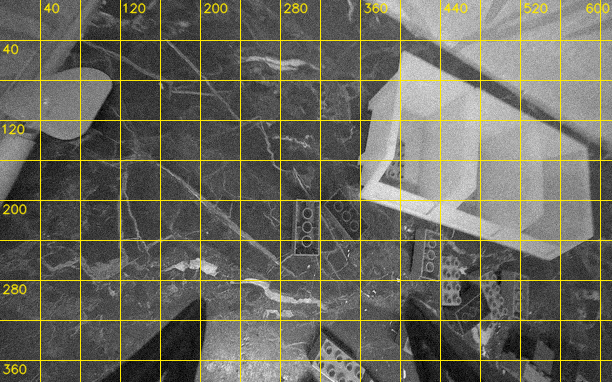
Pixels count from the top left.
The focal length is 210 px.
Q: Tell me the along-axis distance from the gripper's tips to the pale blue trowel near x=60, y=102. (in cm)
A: The pale blue trowel near x=60, y=102: 17.4 centimetres.
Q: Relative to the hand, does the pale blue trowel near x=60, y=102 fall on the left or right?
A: Hmm, left.
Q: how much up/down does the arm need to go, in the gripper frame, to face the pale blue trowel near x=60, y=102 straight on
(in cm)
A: A correction of 6.4 centimetres up.
